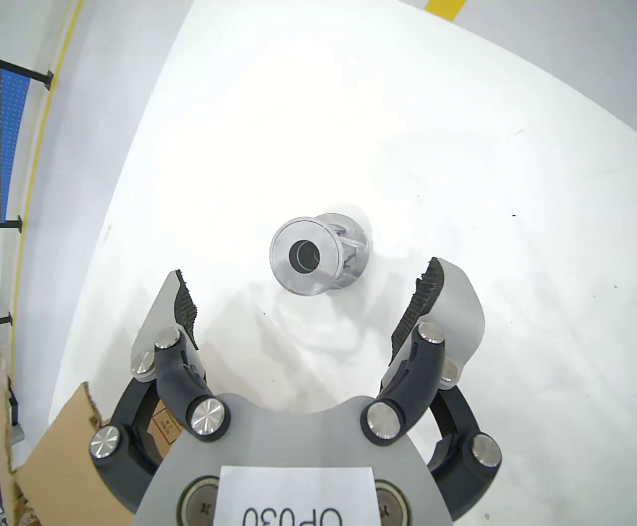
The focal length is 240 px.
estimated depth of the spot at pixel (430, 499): 2 in.
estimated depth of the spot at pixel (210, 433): 2 in.
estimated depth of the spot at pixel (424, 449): 6 in.
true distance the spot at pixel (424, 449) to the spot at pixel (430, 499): 5 in.
